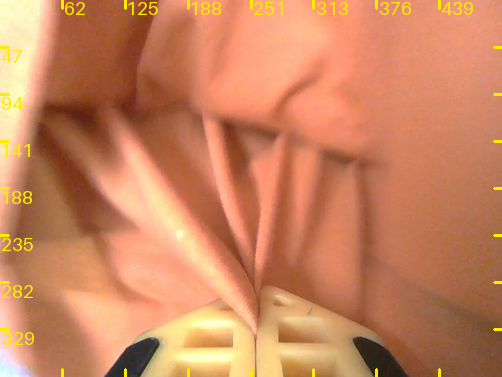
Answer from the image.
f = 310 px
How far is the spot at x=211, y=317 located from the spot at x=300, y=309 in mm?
Estimated: 22 mm.
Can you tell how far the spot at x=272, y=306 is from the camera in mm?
Approximately 79 mm.
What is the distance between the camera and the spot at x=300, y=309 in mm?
About 76 mm from the camera.
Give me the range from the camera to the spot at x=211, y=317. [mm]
73 mm.
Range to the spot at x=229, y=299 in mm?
Roughly 76 mm from the viewpoint.
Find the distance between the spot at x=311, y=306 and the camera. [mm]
It's about 78 mm away.
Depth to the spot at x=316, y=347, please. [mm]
Around 60 mm.
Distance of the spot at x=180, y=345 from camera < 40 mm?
No.
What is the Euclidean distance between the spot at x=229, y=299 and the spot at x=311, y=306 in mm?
About 21 mm, straight-line.
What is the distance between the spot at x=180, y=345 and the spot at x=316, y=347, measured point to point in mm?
It's about 27 mm.
